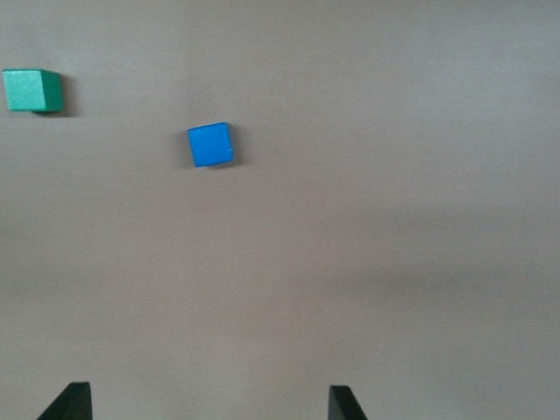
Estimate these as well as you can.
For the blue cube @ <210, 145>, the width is 5.8 cm.
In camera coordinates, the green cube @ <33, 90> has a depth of 49.8 cm.
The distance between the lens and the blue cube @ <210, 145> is 51.9 cm.
